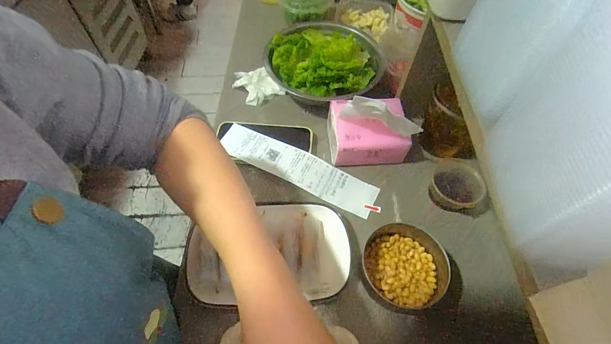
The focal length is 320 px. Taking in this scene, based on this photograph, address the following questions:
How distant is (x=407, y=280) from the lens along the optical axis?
0.39 metres

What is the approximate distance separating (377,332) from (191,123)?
0.31m

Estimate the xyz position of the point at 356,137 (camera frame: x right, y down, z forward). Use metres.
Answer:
(0.072, -0.049, 0.447)

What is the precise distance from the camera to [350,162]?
0.47 m

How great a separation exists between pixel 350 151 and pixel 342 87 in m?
0.12

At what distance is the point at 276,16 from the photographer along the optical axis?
70.8 centimetres

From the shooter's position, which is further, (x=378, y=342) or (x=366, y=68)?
(x=366, y=68)

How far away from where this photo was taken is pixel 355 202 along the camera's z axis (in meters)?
0.45

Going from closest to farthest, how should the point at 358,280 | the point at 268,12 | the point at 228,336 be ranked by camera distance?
the point at 228,336
the point at 358,280
the point at 268,12

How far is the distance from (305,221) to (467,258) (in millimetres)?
222

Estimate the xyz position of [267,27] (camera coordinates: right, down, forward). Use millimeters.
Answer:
(-92, -348, 762)

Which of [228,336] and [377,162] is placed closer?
[228,336]

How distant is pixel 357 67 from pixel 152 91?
33.7 centimetres

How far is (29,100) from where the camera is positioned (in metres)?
0.20

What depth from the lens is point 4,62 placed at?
0.611 feet

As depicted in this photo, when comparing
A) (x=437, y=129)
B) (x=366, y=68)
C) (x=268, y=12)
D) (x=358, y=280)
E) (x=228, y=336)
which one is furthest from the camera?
(x=268, y=12)

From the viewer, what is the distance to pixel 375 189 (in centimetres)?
46.5

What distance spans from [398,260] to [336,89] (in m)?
0.27

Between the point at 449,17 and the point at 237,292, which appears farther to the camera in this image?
the point at 449,17

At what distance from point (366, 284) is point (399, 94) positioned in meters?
0.29

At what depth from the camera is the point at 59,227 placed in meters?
0.18

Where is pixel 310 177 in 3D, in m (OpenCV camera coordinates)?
(0.008, 0.008, 0.458)

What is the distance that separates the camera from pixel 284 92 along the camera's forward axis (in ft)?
1.80
